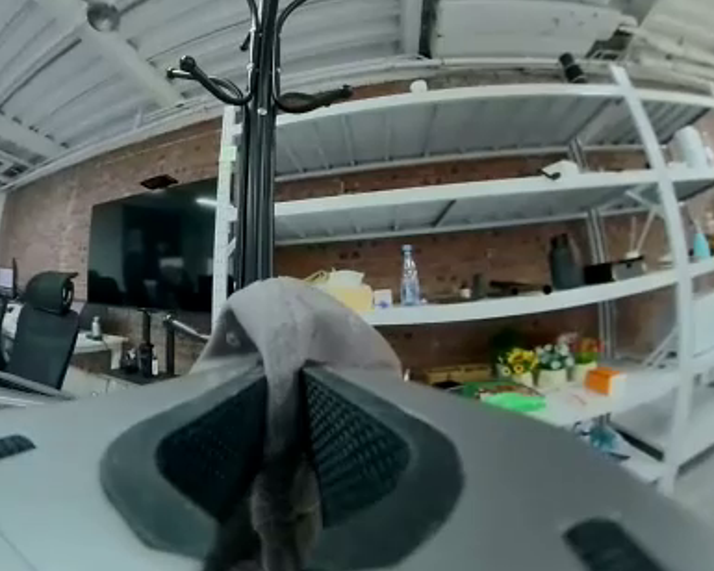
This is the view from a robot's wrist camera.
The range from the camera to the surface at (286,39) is 1.5 metres.
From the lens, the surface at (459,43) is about 1.4 metres away.
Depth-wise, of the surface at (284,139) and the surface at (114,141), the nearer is the surface at (284,139).
